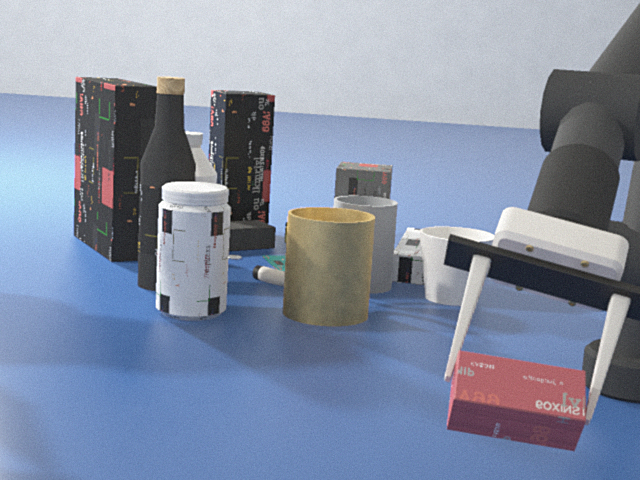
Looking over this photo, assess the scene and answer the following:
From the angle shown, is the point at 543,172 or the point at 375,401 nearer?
the point at 543,172

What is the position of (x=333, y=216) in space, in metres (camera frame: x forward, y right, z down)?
(1.099, 0.014, -0.025)

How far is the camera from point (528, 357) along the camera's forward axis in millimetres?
970

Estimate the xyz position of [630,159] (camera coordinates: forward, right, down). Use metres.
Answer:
(0.742, 0.223, -0.058)

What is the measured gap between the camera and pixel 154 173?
1104 mm

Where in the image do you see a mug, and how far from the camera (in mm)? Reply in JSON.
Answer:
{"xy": [328, 266], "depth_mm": 1021}

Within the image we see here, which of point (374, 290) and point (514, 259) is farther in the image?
point (374, 290)

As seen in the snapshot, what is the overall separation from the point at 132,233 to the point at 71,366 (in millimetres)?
407

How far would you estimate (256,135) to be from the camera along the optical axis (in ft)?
4.600

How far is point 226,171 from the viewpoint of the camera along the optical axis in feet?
4.580

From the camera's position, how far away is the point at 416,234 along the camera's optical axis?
4.482 feet

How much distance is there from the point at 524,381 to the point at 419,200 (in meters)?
1.339

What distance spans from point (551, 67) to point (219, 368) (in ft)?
10.047

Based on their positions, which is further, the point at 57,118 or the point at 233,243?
the point at 57,118

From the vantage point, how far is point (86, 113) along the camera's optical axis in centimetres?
131.4

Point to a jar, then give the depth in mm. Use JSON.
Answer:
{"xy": [193, 250], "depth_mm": 1003}

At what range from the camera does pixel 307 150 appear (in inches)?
102.30

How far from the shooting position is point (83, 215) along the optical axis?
1.345m

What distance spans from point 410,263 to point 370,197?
93mm
